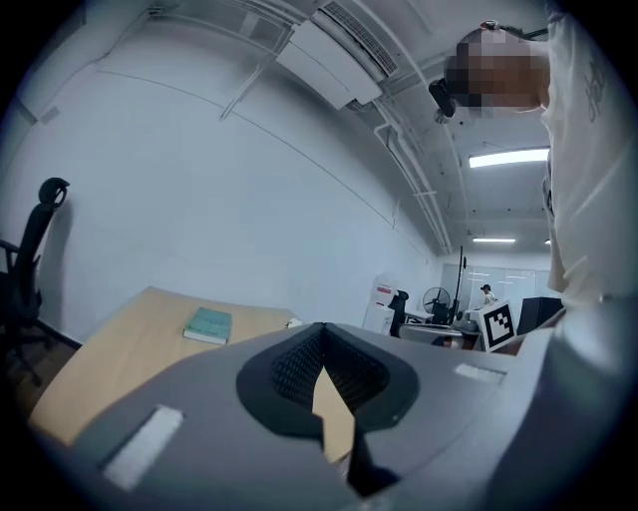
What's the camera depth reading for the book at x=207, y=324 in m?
0.48 m.
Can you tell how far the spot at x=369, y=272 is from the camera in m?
1.89 m.
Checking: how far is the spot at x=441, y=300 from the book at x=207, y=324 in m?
4.82 m.
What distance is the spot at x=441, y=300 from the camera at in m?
3.36 m.
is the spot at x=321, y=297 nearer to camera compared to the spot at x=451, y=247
Yes.
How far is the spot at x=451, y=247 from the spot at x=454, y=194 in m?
1.78 m.
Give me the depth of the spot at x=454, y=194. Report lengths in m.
2.92 m.
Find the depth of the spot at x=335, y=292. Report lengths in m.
1.51 m.
